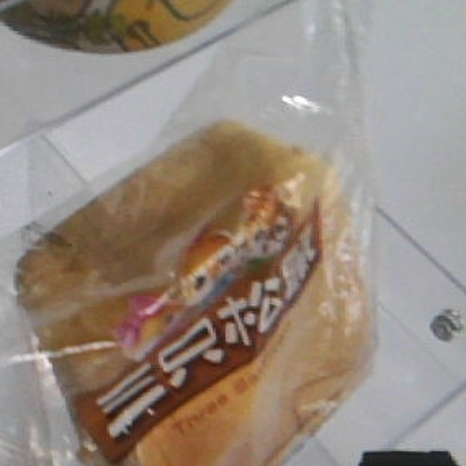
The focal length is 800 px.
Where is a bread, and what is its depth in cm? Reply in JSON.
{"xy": [197, 303], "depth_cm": 14.6}
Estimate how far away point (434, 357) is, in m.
0.35
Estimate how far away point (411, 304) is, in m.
0.37
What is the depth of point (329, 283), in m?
0.17
